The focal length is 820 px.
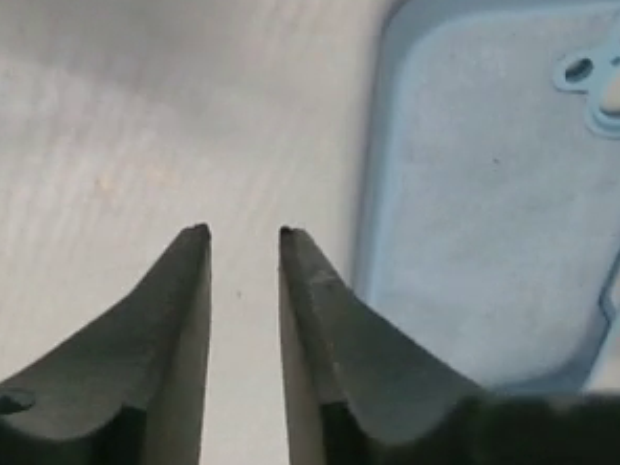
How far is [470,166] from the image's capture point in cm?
19.1

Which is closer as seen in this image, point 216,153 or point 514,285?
point 216,153

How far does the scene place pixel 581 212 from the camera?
0.698 feet

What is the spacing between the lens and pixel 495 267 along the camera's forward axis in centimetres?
22.3

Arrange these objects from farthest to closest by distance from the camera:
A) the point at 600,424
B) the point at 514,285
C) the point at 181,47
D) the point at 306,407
the point at 514,285 > the point at 181,47 > the point at 306,407 > the point at 600,424

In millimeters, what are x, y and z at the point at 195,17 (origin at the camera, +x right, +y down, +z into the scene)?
(-21, -39, 144)

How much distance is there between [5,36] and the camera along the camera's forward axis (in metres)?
0.138

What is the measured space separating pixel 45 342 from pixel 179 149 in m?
0.072

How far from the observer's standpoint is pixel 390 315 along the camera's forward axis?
23.0 centimetres

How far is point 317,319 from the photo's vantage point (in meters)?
0.100

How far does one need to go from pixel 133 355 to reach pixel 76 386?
0.034 ft

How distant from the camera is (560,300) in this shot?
0.242 metres

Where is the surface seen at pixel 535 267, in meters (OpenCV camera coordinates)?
(0.060, 0.009, 0.227)

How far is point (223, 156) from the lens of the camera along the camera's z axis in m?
0.171

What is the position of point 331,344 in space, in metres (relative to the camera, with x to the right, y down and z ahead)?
(0.002, 0.012, 0.092)

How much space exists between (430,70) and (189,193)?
2.26 inches

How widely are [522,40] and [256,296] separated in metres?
0.091

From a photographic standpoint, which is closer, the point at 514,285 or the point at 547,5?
the point at 547,5

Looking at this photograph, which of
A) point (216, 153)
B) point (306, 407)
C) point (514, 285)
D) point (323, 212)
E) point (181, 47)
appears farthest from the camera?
point (514, 285)

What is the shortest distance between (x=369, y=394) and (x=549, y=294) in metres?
0.172

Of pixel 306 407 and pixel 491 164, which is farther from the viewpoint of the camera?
pixel 491 164

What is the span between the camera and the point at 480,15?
152mm
